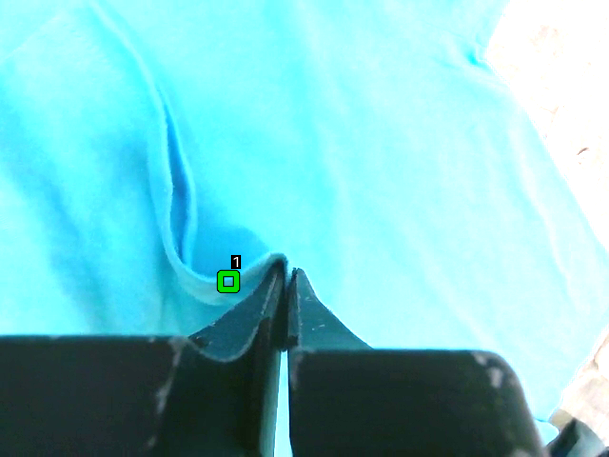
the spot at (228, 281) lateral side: left
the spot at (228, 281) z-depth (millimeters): 160
